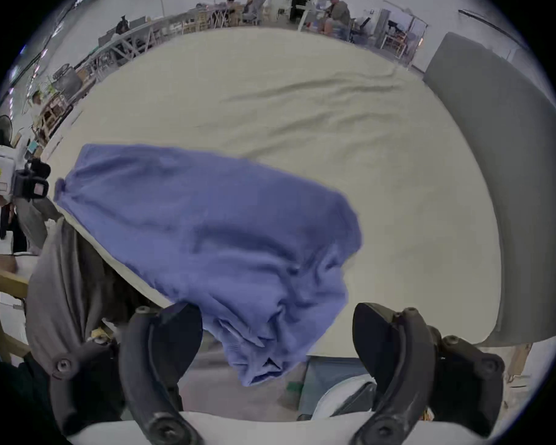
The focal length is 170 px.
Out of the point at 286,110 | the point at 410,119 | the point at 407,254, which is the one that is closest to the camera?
the point at 407,254

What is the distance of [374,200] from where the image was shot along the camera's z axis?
0.207 m

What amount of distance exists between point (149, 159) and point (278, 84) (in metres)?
0.290

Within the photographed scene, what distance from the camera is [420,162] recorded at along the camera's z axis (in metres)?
0.248

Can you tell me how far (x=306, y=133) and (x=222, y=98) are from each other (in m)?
0.179

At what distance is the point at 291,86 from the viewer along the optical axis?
29.1 cm

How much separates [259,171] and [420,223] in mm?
247

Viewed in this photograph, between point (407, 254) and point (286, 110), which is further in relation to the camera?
point (286, 110)

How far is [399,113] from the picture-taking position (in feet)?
1.018

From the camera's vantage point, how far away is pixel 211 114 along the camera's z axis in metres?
0.244

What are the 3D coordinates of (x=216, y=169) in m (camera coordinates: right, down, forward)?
(-0.082, -0.072, 0.217)

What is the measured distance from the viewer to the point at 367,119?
0.271 metres

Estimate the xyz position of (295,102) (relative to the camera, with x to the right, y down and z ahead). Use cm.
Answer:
(3.2, -21.8, 26.6)

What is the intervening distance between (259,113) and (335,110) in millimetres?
142

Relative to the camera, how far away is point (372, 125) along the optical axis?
26.5cm

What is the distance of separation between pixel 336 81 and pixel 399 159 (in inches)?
10.36

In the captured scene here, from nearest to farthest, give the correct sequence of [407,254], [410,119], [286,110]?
[407,254], [286,110], [410,119]

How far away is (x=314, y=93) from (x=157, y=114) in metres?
0.323

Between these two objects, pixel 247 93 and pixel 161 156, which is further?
pixel 247 93

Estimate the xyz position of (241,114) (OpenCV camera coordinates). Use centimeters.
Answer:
(-5.9, -17.7, 24.5)

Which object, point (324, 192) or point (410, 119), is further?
point (410, 119)

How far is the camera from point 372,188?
8.34 inches

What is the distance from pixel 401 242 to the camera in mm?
201
